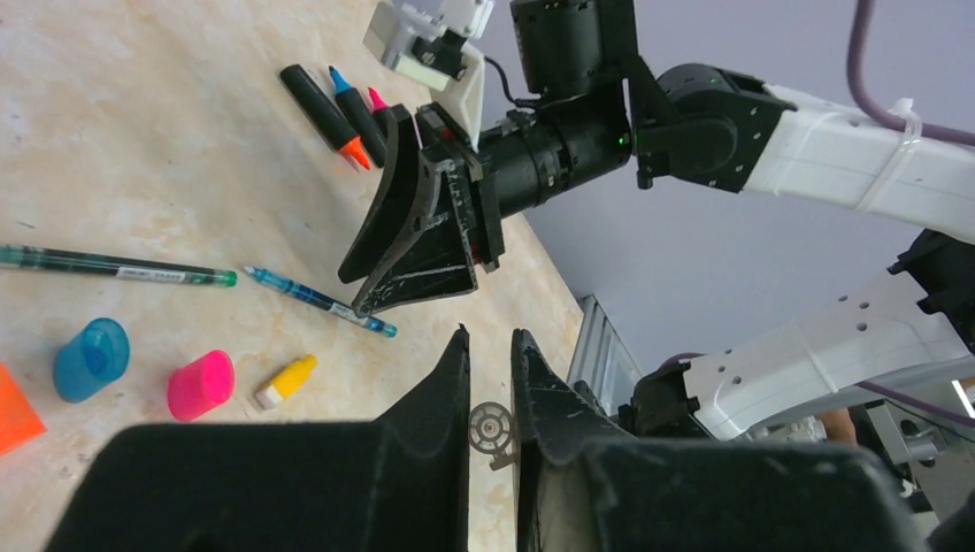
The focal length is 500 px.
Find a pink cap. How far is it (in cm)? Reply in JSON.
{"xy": [201, 382], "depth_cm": 22.2}
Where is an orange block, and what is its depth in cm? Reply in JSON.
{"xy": [25, 426], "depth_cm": 18.1}
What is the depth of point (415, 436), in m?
0.075
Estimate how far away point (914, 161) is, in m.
0.289
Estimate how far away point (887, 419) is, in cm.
78.5
